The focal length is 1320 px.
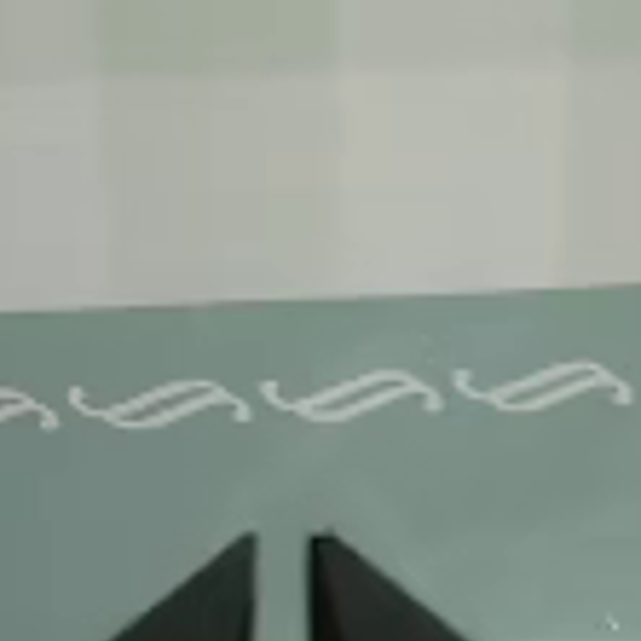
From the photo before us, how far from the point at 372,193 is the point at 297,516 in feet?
0.227

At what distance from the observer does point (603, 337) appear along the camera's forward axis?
267mm

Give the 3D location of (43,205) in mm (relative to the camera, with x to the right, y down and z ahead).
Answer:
(-52, -22, 247)

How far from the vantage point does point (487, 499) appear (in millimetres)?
275

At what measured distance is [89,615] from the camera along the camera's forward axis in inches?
10.80

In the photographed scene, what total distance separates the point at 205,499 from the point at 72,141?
7.8 cm

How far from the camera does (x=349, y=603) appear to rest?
166 mm

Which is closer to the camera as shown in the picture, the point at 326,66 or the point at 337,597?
the point at 337,597

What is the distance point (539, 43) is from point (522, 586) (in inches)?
4.45

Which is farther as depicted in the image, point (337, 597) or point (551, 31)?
point (551, 31)

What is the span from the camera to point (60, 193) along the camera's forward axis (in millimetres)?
247

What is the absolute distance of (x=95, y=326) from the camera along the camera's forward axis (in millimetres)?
257

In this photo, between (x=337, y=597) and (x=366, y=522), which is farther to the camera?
(x=366, y=522)

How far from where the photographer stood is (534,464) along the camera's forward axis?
274mm

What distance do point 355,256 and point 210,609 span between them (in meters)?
0.107

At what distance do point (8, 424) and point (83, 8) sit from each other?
0.082 meters

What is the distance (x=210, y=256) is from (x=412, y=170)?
4.2cm

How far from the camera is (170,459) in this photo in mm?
265

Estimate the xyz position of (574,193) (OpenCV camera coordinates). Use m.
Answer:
(0.049, -0.024, 0.257)

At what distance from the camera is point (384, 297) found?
0.259m

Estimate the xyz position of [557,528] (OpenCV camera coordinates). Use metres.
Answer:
(0.049, 0.043, 0.279)
